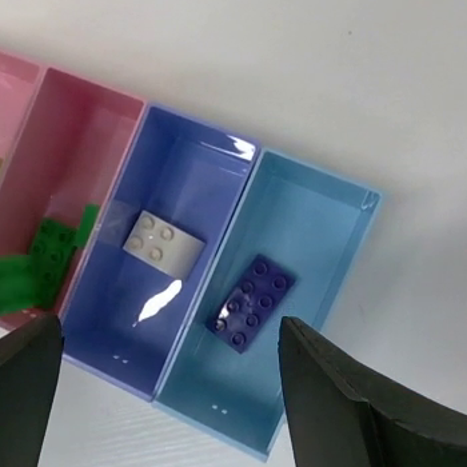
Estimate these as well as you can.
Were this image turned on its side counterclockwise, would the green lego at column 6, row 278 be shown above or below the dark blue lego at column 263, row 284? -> Below.
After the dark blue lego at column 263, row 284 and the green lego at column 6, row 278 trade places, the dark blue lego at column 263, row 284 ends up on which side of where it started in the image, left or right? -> Left.
